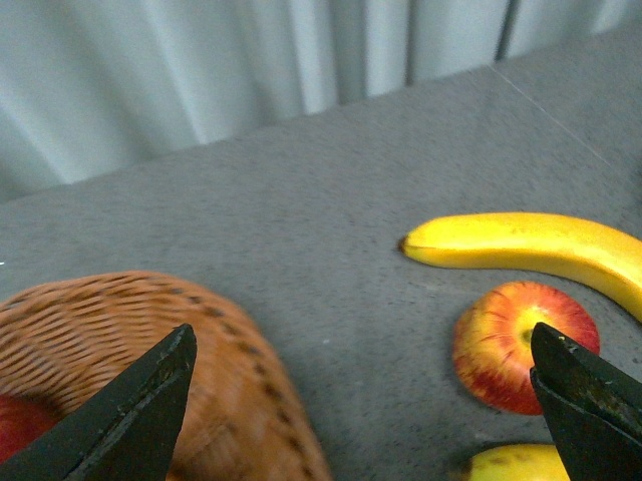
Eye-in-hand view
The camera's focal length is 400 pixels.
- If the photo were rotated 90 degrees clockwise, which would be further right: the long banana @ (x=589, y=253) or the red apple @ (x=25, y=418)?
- The long banana.
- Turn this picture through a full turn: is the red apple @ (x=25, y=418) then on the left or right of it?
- Left.
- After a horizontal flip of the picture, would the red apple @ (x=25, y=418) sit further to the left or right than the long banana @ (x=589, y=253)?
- Right.
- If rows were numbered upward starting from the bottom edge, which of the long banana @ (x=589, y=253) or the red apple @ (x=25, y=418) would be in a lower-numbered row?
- The red apple.
